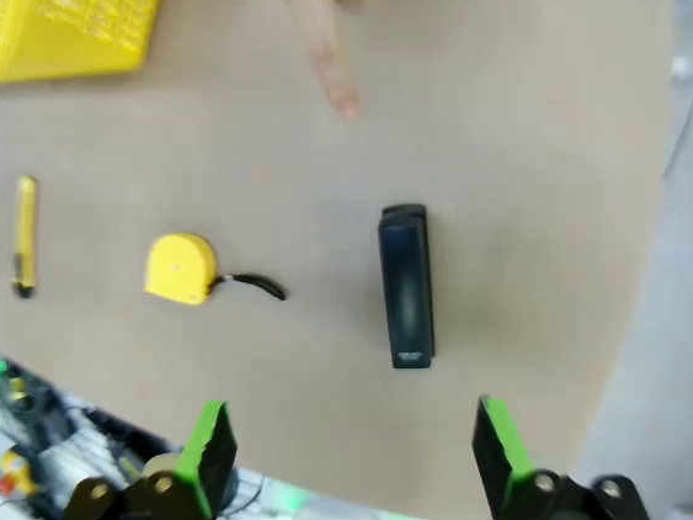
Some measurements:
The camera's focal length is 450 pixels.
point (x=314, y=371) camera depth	0.370 m.
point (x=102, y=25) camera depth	0.285 m.
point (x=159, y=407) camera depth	0.417 m.
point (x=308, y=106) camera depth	0.337 m.
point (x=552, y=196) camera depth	0.307 m.
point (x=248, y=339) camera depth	0.379 m.
